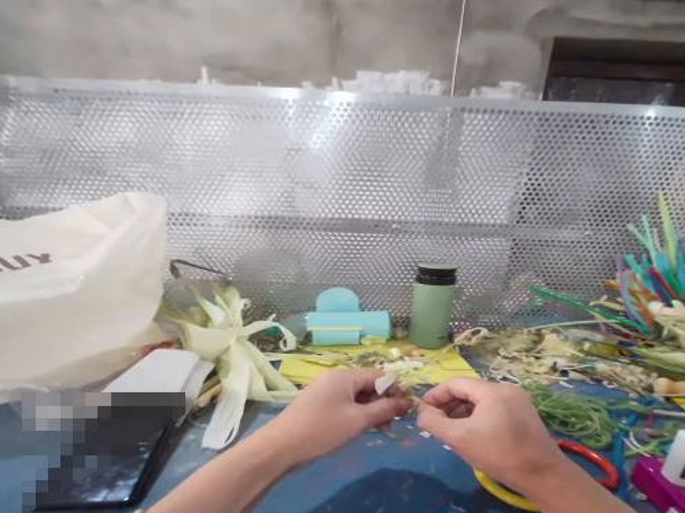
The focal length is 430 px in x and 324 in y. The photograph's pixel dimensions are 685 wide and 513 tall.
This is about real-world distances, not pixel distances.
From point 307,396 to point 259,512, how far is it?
134 millimetres

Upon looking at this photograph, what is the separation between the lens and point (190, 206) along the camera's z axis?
0.762 metres

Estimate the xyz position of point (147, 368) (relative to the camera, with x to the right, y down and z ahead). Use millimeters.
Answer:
(-223, 170, 480)

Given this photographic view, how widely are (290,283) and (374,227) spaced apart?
19.7 centimetres

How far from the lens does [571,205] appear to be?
756 millimetres

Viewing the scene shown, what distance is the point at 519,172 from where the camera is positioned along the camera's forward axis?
2.514 ft

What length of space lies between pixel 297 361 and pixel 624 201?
2.110 ft

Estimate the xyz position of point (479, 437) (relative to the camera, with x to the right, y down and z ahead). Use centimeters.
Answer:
(9.0, 15.6, 24.8)

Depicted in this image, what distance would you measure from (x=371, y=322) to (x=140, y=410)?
39.3 cm

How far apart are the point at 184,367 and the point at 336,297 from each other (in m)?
0.341

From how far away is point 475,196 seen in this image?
77.3cm

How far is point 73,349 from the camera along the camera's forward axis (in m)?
0.471

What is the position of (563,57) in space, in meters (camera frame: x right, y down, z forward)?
(1.076, -1.231, 2.335)

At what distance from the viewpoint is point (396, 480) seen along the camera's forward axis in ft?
1.046

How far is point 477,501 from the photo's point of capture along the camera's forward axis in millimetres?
287

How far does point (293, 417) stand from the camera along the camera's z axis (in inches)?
10.33

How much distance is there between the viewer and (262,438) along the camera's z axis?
24.7cm

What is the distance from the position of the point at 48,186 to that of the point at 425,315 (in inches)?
25.84
